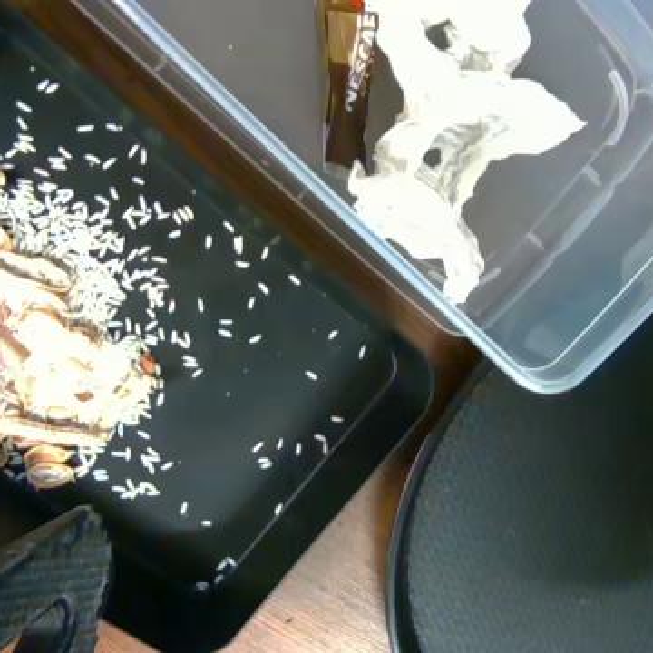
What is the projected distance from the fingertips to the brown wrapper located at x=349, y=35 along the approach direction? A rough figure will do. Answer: ~21 centimetres
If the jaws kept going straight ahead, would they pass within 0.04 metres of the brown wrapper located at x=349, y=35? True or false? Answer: false
